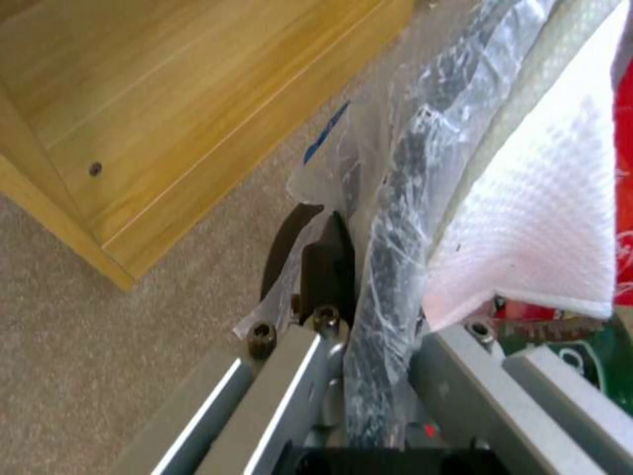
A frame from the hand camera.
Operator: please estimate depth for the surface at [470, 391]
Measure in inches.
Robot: 3.1 in
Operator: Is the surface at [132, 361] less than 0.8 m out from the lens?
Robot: yep
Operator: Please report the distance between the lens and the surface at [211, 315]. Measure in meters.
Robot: 0.395 m
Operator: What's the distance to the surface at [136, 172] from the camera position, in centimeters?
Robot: 35.0 cm
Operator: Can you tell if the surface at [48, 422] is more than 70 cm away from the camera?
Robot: nope
